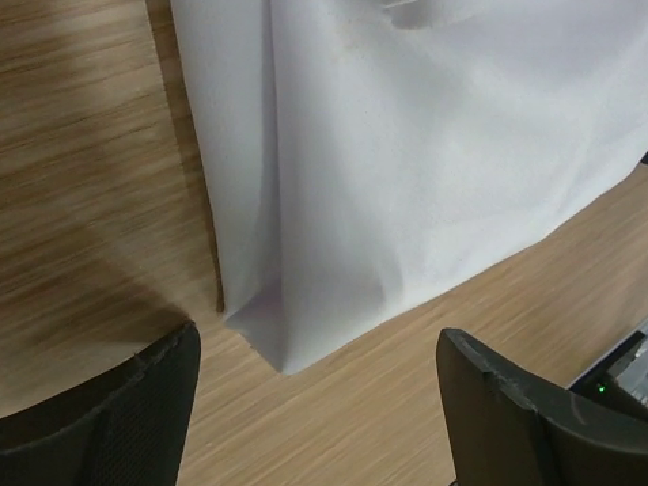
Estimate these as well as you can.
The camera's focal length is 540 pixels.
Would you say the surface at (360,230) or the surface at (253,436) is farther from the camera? The surface at (253,436) sits farther back.
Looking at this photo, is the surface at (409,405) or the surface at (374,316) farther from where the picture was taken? The surface at (409,405), by depth.
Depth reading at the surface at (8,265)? 10.7 centimetres, roughly.
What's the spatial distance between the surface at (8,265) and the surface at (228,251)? About 5.0 centimetres apart.
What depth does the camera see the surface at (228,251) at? 13.9 centimetres, roughly.
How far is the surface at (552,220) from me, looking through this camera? 19.8 centimetres.
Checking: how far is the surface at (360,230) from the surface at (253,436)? Best guess: 10.7 centimetres.
